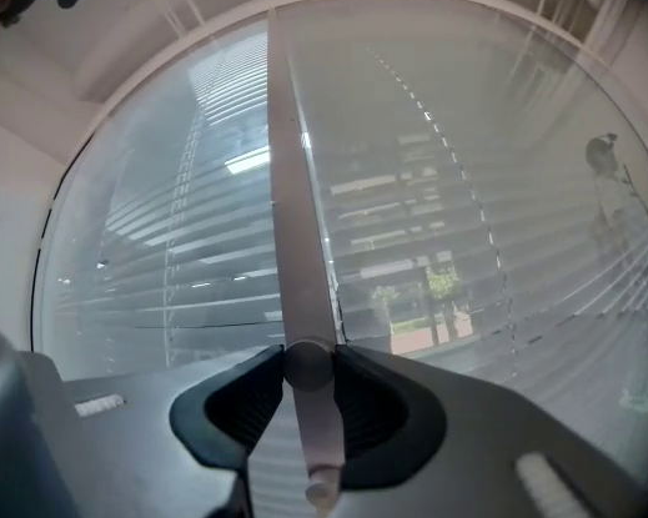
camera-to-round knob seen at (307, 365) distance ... 10 centimetres
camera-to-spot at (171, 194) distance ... 20 centimetres
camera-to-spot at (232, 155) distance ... 19 centimetres
